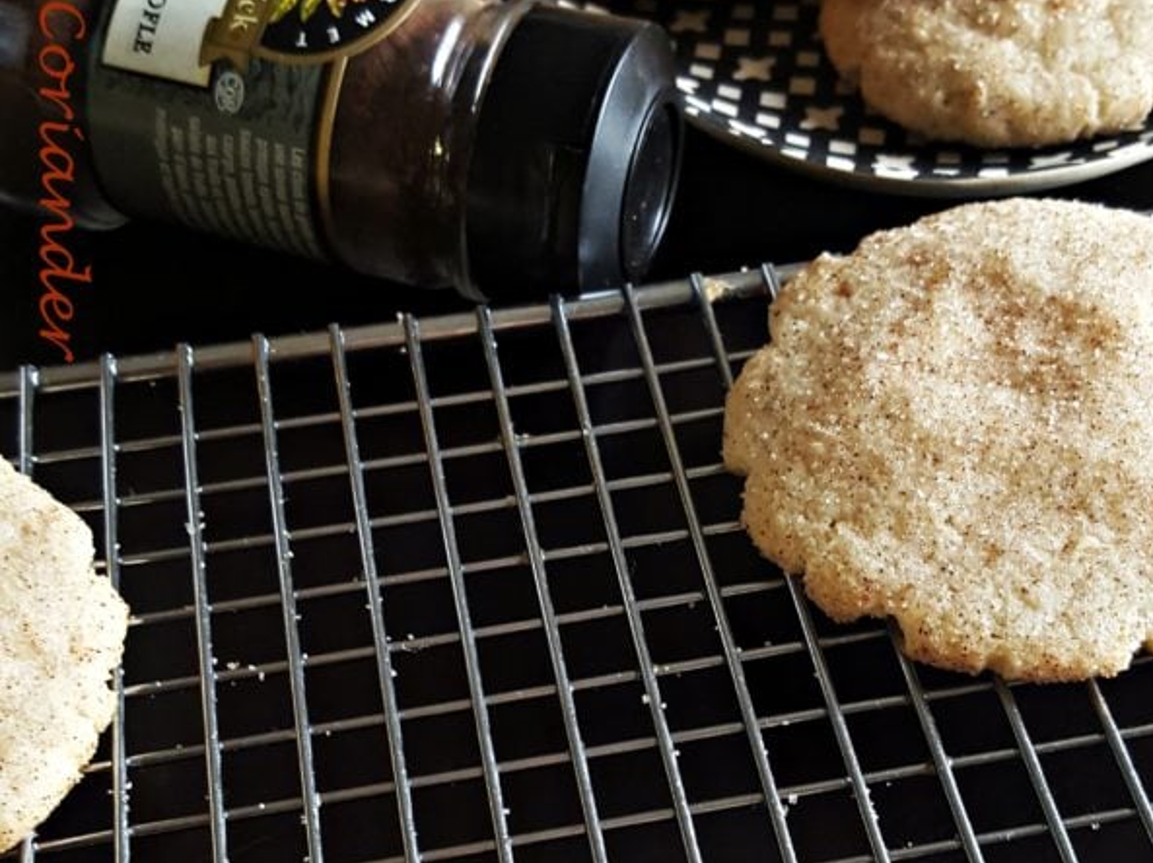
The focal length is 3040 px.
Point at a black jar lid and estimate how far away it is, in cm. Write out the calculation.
Position in the image: (570, 154)
Opposite edges: (537, 296), (601, 16)
Span in pixels = √((601 − 537)² + (296 − 16)²) = 287 px
True span ≈ 4.0 cm
Distance = focal length × true span / span in pixels = 3040 × 4.0 / 287 = 42.4 cm
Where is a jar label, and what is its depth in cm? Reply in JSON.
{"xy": [232, 80], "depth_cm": 42.0}
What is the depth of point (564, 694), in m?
0.383
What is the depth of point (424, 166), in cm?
42.0
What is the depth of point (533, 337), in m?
0.432
